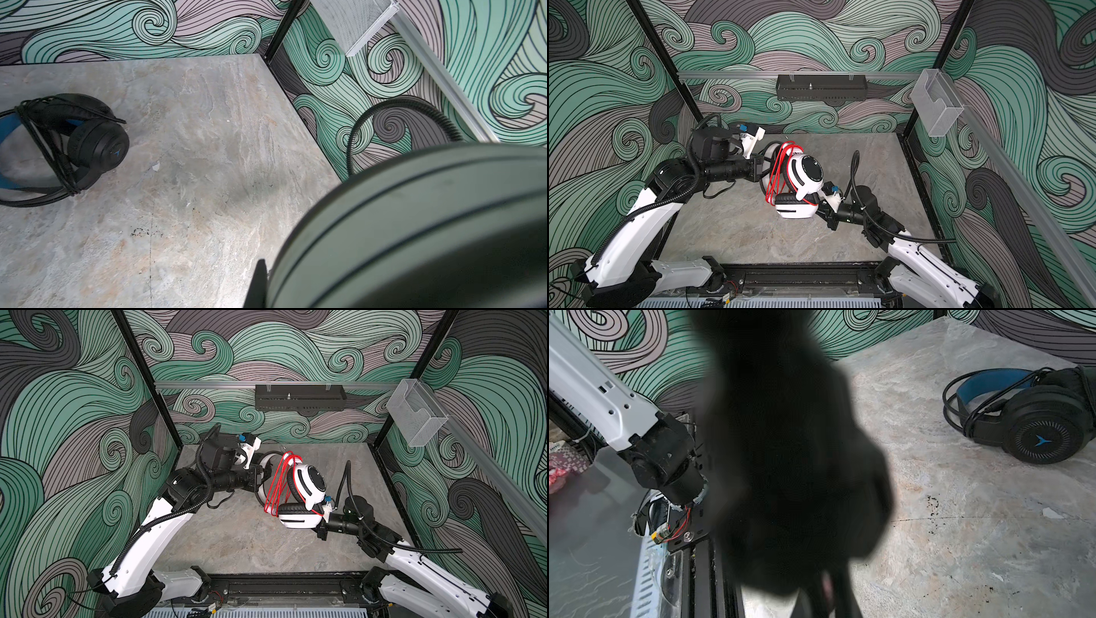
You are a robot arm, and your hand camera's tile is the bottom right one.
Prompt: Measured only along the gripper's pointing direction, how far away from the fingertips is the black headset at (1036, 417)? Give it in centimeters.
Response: roughly 24.7 centimeters

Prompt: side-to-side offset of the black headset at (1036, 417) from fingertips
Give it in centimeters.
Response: right by 27.3 centimeters

